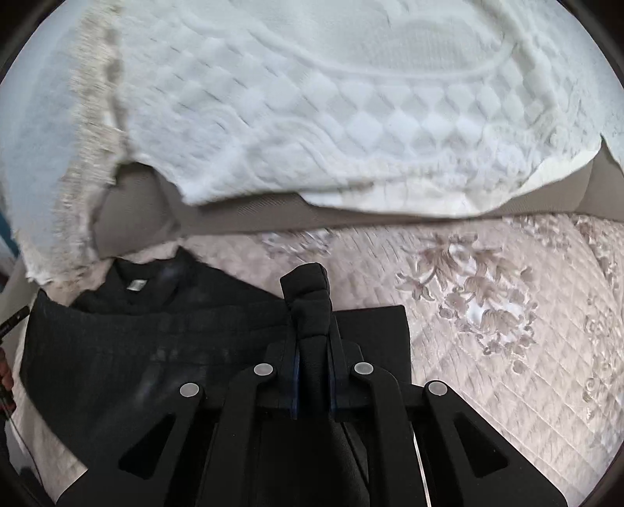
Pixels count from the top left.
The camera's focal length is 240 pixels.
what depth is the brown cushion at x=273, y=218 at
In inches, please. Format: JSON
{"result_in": 11.3}
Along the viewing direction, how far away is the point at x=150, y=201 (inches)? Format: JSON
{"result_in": 12.8}
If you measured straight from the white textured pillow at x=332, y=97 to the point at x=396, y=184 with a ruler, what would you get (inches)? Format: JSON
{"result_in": 4.2}
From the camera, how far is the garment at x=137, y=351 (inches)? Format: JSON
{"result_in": 7.4}
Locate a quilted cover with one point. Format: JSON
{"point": [507, 332]}
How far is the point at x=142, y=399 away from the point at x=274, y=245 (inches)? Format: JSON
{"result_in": 9.2}
